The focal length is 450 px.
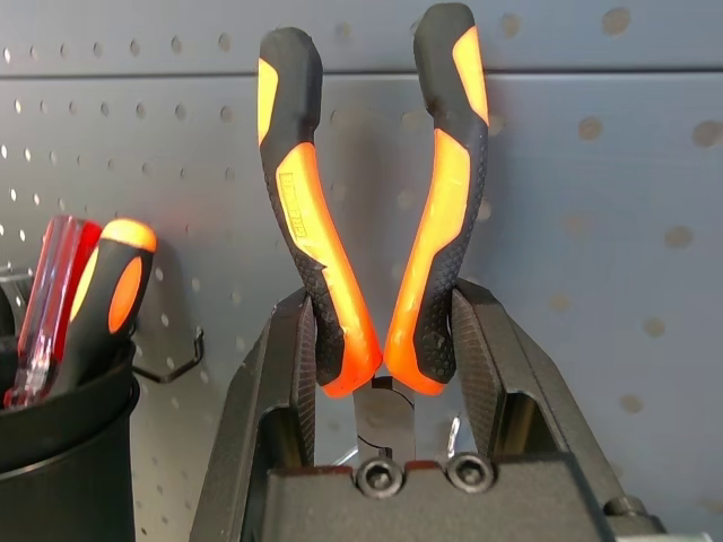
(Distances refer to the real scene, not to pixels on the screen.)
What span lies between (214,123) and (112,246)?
0.07 metres

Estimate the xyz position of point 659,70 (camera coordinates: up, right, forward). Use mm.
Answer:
(51, 78, 113)

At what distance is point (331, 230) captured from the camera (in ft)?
0.35

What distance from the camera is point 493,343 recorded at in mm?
89

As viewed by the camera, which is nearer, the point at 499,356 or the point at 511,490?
the point at 511,490

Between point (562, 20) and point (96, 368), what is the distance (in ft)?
0.68

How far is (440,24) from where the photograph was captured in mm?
95

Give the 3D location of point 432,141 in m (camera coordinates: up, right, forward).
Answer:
(0.042, 0.025, 0.145)

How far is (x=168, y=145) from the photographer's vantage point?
0.641 ft

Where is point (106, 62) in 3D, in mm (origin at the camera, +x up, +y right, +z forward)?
(94, -113, 199)

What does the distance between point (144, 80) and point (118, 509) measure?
0.611 ft

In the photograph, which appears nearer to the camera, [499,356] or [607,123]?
[499,356]

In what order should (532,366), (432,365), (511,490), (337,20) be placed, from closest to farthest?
(511,490)
(532,366)
(432,365)
(337,20)

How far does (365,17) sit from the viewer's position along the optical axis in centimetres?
14.3

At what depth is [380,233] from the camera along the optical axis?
162 millimetres

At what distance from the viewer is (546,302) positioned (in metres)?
0.14

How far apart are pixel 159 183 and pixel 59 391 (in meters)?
0.10

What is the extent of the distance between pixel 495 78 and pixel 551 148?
0.03 metres

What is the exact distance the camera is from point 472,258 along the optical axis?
149 millimetres

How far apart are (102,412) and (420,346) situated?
139 mm

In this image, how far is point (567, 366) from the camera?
0.478 feet

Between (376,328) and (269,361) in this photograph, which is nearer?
(269,361)

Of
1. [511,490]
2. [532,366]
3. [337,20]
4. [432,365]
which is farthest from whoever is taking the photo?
[337,20]
